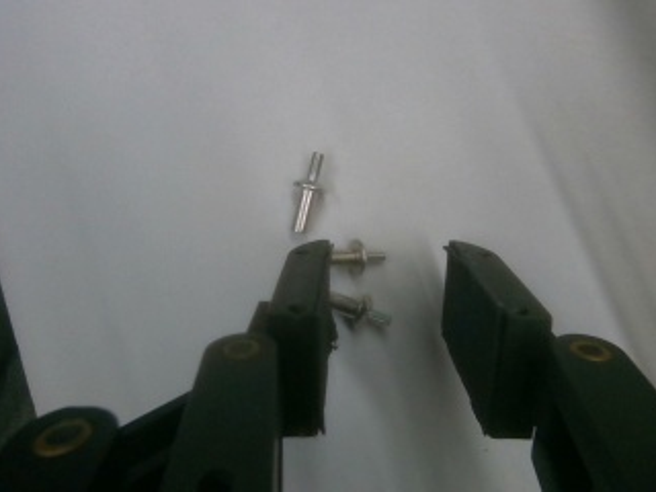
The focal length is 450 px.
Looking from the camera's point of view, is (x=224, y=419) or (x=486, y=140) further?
(x=486, y=140)

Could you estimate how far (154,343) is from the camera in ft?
0.383

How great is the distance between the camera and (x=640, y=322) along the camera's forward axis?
4.33 inches

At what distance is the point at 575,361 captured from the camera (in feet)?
0.206

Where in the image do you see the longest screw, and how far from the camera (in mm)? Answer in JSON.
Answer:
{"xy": [306, 189], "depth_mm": 117}

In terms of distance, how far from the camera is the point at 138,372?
11.6 centimetres

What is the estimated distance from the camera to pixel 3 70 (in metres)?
0.129

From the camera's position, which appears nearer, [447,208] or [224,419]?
[224,419]

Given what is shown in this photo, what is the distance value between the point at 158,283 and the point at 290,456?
0.056 m

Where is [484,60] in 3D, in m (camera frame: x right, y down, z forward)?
(0.043, -0.051, 0.121)

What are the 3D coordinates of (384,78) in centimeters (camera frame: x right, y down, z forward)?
(1.6, -4.6, 12.2)

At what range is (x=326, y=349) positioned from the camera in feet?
0.273

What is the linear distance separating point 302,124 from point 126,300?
66 mm

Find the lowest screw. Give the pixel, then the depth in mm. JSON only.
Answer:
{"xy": [361, 308], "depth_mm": 114}

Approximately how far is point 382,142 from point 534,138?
41 millimetres

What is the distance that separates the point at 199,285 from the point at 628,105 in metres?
0.125

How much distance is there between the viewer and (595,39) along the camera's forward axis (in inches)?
4.71

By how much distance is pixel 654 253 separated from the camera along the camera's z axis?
11.2 centimetres
